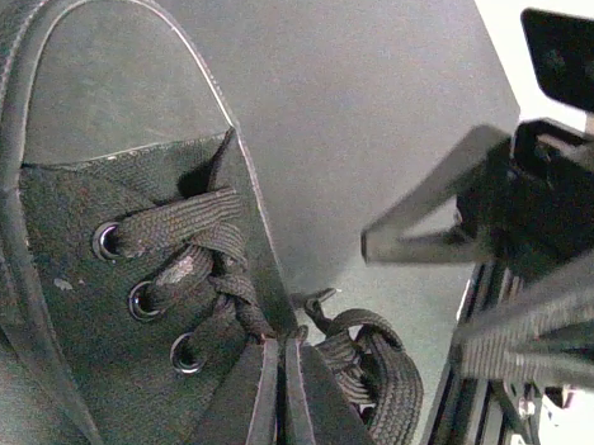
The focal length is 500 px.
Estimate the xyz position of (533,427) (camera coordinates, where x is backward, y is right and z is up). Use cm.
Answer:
(-36.4, 16.7, -14.5)

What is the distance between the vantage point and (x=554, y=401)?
1.459 ft

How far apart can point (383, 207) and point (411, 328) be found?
0.07m

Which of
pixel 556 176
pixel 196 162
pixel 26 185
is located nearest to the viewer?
pixel 26 185

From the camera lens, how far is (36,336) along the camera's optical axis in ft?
0.37

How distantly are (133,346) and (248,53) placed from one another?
158mm

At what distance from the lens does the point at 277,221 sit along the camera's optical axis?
0.22 meters

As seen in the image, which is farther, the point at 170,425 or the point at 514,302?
the point at 514,302

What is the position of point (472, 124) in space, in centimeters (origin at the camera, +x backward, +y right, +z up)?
(-45.0, 15.7, 8.8)

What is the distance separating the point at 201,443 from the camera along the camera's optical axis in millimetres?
59

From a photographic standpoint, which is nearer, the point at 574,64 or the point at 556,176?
the point at 574,64

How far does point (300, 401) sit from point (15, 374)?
9.9 centimetres

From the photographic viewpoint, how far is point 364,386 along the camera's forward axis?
137mm

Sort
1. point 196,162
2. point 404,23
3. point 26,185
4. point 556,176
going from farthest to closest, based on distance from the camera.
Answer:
1. point 404,23
2. point 556,176
3. point 196,162
4. point 26,185

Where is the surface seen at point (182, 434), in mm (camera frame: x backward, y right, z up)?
(-119, -27, -50)

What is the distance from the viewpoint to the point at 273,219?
0.22 meters

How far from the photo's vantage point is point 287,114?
0.802ft

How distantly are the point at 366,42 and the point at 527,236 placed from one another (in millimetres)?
168

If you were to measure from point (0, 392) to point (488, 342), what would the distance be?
139 millimetres

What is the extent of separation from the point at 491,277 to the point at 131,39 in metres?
0.35

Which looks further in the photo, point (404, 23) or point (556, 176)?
point (404, 23)

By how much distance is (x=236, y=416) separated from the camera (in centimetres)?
6.5

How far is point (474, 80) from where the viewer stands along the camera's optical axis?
47.9cm
